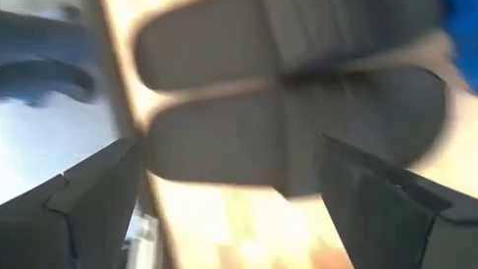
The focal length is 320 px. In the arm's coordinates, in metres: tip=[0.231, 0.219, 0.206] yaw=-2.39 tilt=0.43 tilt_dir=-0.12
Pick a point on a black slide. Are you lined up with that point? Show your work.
Black slide: pixel (335, 4)
Where the gripper would land: (274, 106)
Gap right in the picture: about 0.049 m
Gap up in the picture: about 0.084 m
Picture right, in the arm's axes = (cos(yaw), sin(yaw)) = (cos(-2.39), sin(-2.39)) = (-0.731, -0.683)
Picture up, in the arm's axes = (-sin(yaw), cos(yaw)) = (0.683, -0.731)
Move = gap right * picture right + gap up * picture up = 0.049 * (-0.731, -0.683) + 0.084 * (0.683, -0.731) = (0.022, -0.095) m
Goal = tip + move = (0.231, 0.219) + (0.022, -0.095) = (0.253, 0.124) m
Length of the move = sqrt(0.022^2 + (-0.095)^2) = 0.098 m
Lined up (within 0.02 m)? 0.098 >= 0.02, so no
